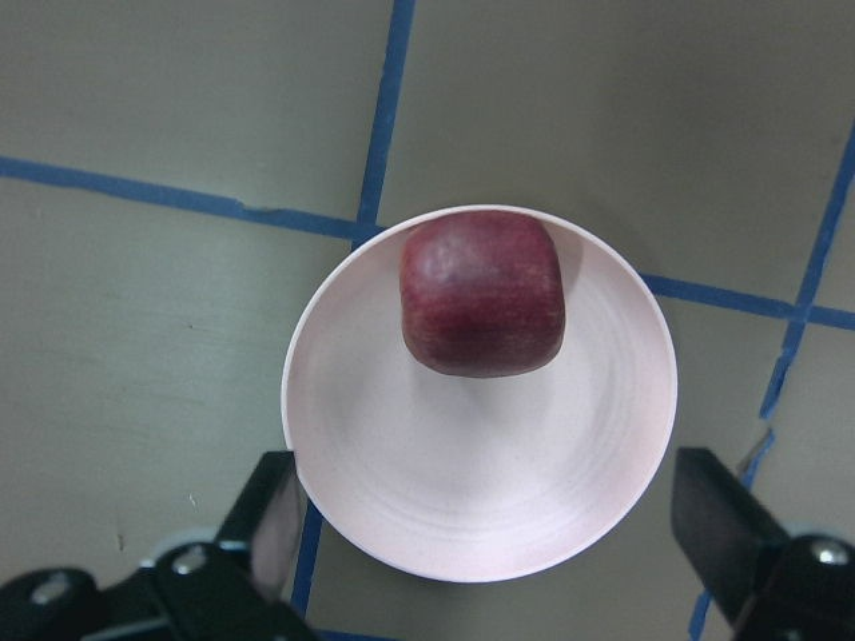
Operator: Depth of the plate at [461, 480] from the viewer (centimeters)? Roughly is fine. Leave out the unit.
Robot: 34
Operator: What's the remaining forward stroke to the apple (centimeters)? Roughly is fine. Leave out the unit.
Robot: 10
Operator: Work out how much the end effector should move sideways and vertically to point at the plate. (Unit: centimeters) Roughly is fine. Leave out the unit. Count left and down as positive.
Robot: (0, 9)
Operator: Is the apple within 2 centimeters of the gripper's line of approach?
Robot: no
